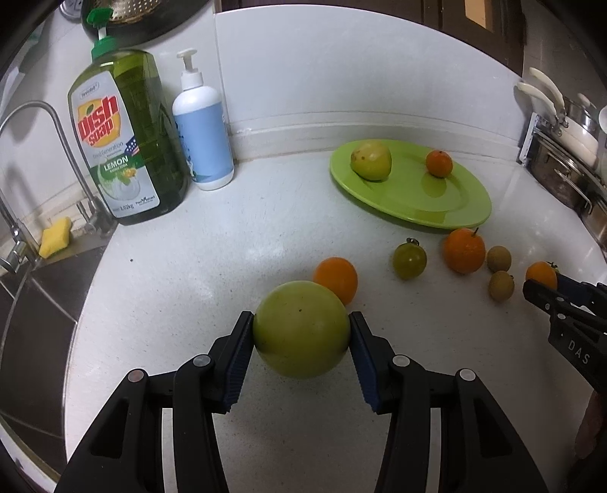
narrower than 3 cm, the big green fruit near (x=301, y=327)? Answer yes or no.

no

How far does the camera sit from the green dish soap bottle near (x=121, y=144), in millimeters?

169

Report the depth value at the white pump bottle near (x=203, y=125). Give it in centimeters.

21.4

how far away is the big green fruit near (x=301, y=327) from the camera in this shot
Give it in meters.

0.090

